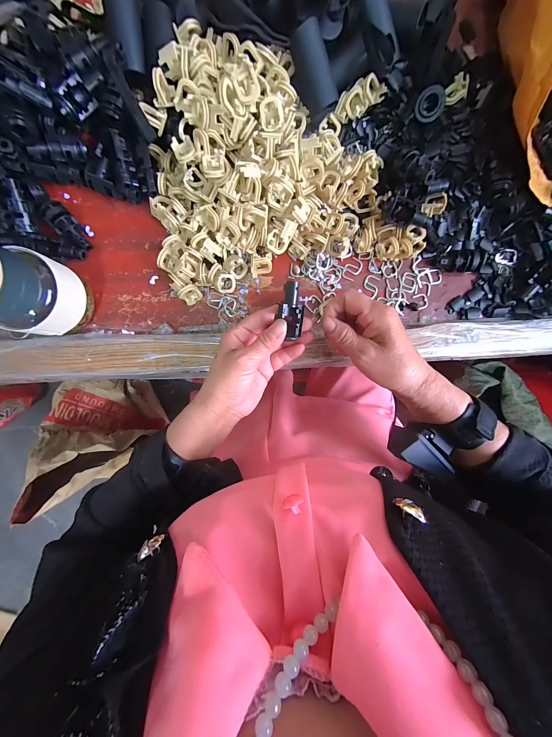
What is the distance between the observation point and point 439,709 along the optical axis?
3.97 inches

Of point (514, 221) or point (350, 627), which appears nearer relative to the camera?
point (350, 627)

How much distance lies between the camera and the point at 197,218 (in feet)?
0.934

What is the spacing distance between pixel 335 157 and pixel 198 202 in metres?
0.155

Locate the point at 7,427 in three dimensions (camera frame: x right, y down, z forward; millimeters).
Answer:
(-1069, 233, 1043)

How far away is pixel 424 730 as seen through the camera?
95mm

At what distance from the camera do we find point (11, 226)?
0.271m

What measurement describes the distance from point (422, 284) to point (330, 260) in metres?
0.121

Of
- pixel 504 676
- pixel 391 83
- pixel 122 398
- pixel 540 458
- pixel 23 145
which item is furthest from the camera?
pixel 122 398

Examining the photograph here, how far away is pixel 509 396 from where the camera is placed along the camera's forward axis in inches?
21.16

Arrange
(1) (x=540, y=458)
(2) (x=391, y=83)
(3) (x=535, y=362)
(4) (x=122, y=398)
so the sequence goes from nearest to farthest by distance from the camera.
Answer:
(1) (x=540, y=458) → (2) (x=391, y=83) → (4) (x=122, y=398) → (3) (x=535, y=362)

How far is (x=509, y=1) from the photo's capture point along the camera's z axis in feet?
0.980

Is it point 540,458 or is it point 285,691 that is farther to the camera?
point 540,458

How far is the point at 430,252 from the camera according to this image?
31.6 centimetres

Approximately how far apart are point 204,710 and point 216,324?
28.9 centimetres

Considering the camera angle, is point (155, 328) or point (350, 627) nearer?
point (350, 627)

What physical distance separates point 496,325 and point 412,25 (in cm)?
33.4

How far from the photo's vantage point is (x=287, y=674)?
0.117m

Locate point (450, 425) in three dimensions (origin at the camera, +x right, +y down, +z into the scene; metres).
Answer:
(0.161, 0.053, 0.241)

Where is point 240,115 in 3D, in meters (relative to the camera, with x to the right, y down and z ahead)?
(-0.032, -0.235, 0.243)

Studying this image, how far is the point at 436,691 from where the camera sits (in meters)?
0.105

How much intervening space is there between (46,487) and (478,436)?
0.718 metres

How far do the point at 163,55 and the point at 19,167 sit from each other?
0.604ft
